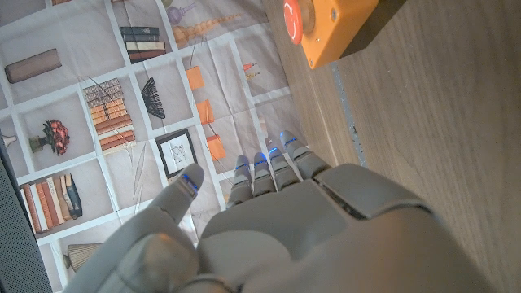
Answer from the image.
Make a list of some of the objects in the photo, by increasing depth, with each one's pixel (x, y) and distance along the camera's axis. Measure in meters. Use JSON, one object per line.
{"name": "orange emergency stop button", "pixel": [292, 13], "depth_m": 0.161}
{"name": "bookshelf print curtain", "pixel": [113, 80], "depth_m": 0.521}

